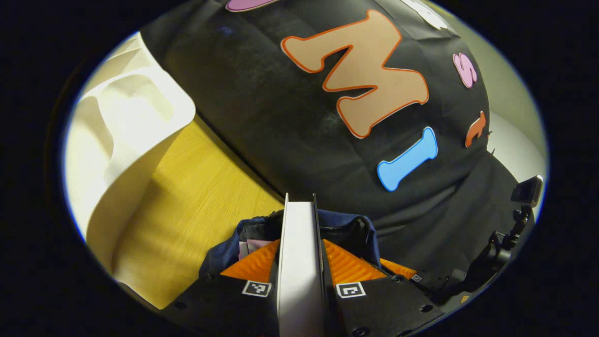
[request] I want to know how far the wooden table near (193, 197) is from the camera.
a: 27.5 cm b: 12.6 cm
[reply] a
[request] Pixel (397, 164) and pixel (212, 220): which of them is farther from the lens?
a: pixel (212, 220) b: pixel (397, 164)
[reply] b
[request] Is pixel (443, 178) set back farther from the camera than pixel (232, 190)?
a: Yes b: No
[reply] a
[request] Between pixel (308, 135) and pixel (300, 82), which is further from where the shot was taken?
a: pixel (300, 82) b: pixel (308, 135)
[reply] b
